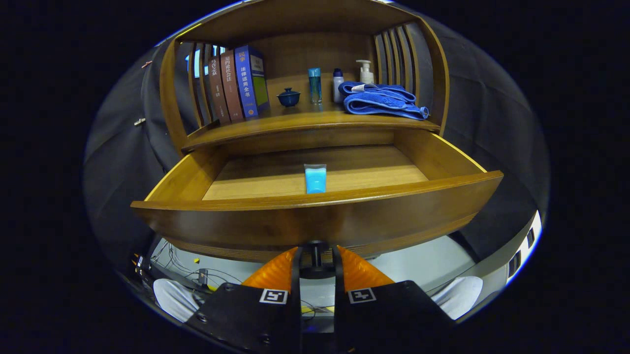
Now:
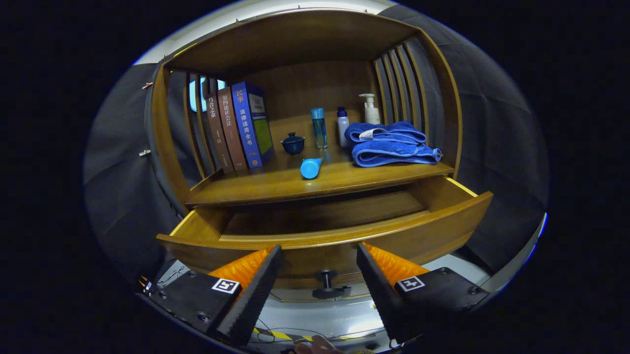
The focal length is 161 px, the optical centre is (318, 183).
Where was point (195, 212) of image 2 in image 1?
[189, 156]
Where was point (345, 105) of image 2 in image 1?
[342, 68]
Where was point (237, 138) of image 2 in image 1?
[236, 92]
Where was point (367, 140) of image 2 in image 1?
[358, 92]
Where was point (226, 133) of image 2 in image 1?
[225, 88]
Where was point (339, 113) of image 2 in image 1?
[335, 73]
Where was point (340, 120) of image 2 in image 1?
[336, 79]
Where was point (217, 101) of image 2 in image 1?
[220, 62]
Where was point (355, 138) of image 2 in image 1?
[347, 90]
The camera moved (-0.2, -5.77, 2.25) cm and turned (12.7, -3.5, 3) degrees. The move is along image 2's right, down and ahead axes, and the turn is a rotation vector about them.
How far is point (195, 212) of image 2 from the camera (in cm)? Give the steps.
Match in image 1: (189, 156)
Lens distortion: too large to triangulate
Estimated depth ≈ 23.0 cm
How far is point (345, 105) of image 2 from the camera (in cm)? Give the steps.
Match in image 1: (342, 68)
Lens distortion: too large to triangulate
Estimated depth ≈ 48.6 cm
